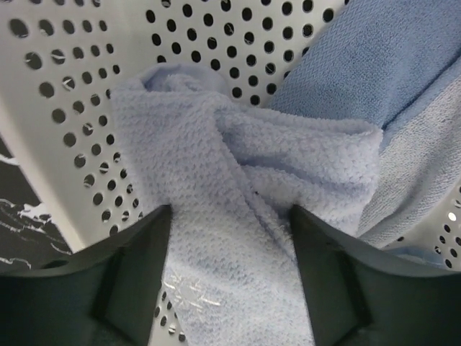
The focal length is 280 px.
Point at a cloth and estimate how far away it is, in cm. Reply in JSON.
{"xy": [383, 52], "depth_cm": 14.9}
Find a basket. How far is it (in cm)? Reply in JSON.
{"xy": [68, 50], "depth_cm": 13.1}
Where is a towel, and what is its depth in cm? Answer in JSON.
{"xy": [231, 165], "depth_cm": 13.3}
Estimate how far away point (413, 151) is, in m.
0.175
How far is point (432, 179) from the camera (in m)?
0.179
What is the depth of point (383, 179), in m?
0.186
